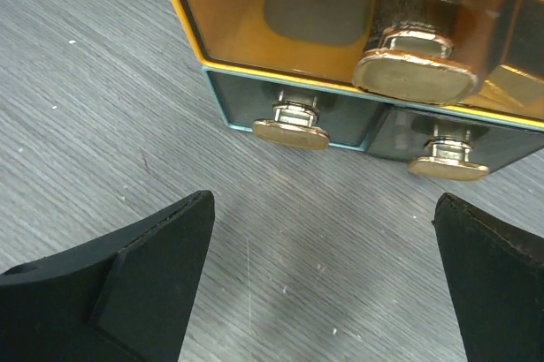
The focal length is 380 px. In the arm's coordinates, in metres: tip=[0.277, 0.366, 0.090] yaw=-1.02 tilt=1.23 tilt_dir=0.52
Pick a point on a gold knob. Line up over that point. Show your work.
Gold knob: at (447, 165)
Going straight down, the gripper lands at: (313, 231)
Offset right in the image ~ 0.063 m
Offset up in the image ~ 0.024 m
Image right, in the arm's axes = (cos(yaw), sin(yaw)) = (cos(-1.02), sin(-1.02)) = (0.523, -0.852)
Image up, in the arm's axes = (-sin(yaw), cos(yaw)) = (0.852, 0.523)
Move = offset right * image right + offset up * image up = 0.063 * (0.523, -0.852) + 0.024 * (0.852, 0.523) = (0.053, -0.041) m
Goal = tip + move = (0.277, 0.366) + (0.053, -0.041) = (0.330, 0.325) m
Distance to move = sqrt(0.053**2 + (-0.041)**2) = 0.067 m
Already lined up (within 0.02 m)? 0.067 >= 0.02, so no
